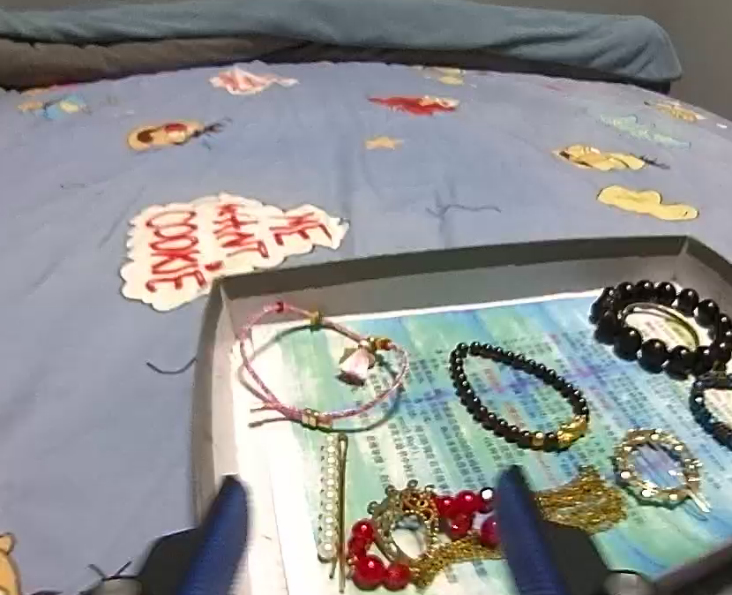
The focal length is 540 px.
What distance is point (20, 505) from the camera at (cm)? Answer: 16.7 cm
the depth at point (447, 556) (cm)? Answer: 16.1 cm
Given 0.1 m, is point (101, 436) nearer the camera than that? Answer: no
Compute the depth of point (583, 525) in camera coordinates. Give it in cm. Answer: 17.0 cm
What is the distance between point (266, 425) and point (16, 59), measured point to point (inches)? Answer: 42.7 in
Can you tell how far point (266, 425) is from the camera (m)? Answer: 0.213 m
